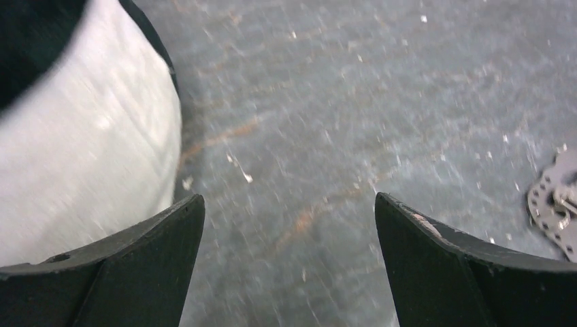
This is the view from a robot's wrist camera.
Give the depth of the spot at 431,148 relative to the camera. Tell me briefly.
Its depth is about 9.8 inches.
For the log: distance between the spot at 431,148 and the spot at 167,106? Tell me briefly.
About 8.2 inches apart.
Verify: the spot at 335,119 has smaller depth from the camera than the spot at 128,198. Answer yes or no.
No
What distance separates the spot at 167,106 from the camera? Tell me briefly.
Approximately 7.5 inches.
Can you tell how far the spot at 414,44 is from the camera? Tell me briefly.
Estimated at 12.7 inches.
The spot at 201,95 — depth? Tell me briefly.
Maybe 11.0 inches.
